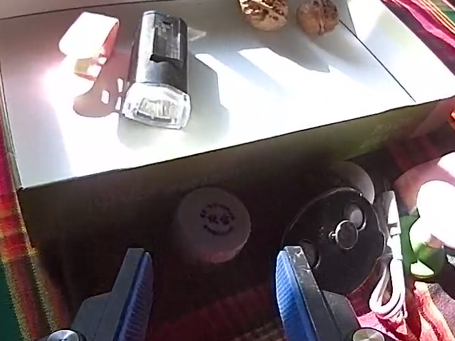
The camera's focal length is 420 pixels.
Question: The green-and-white small fan would end up on which side, left or right, if the picture were turned through 180°?
A: left B: right
Answer: A

Question: To close the gap between the green-and-white small fan and the round pinkish disc by moving only the round pinkish disc, which way should the arm slide it in the image, right or left?
A: right B: left
Answer: A

